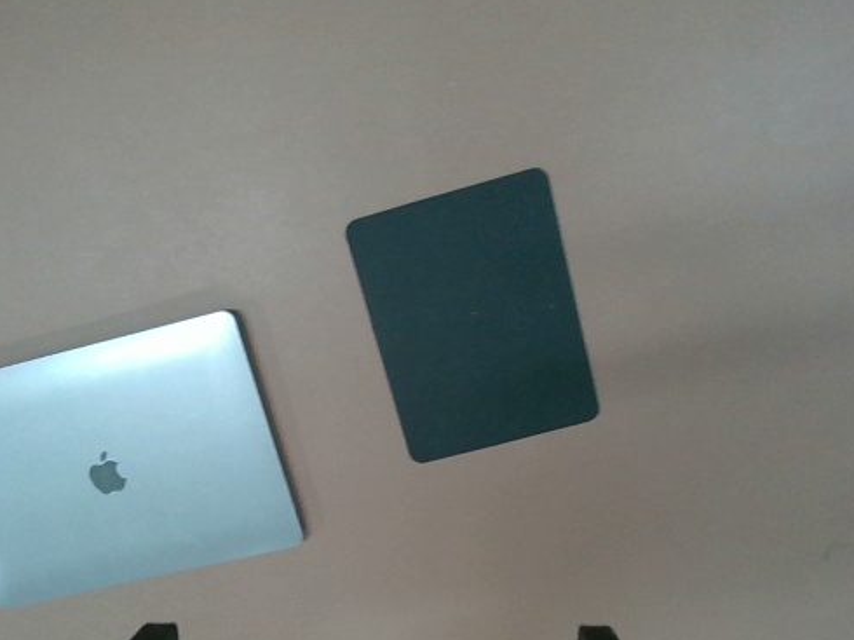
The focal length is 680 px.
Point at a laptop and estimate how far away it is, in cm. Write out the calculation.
Location: (107, 462)
Edge pixels: (72, 351), (131, 579)
Apparent size = sqrt((131 - 72)^2 + (579 - 351)^2) = 236 px
Real size ≈ 20.8 cm
Depth = focal length * real size / apparent size = 680 * 20.8 / 236 = 59.9 cm
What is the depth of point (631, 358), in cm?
55.3
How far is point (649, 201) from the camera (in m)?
0.52
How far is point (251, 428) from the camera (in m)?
0.56
